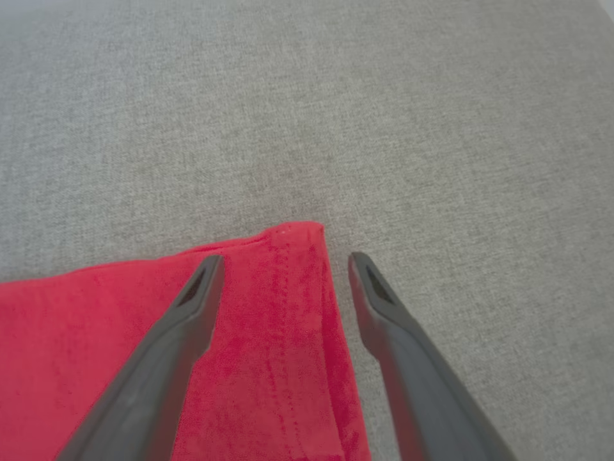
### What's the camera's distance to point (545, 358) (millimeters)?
125 mm or so.

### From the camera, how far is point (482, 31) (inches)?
Roughly 6.8 in from the viewpoint.

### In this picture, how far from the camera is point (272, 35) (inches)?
About 6.4 in from the camera.

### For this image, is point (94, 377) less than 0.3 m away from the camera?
Yep.

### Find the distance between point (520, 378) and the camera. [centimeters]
Its depth is about 12.1 cm.

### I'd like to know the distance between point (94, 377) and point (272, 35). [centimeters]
Roughly 17.5 cm in a straight line.

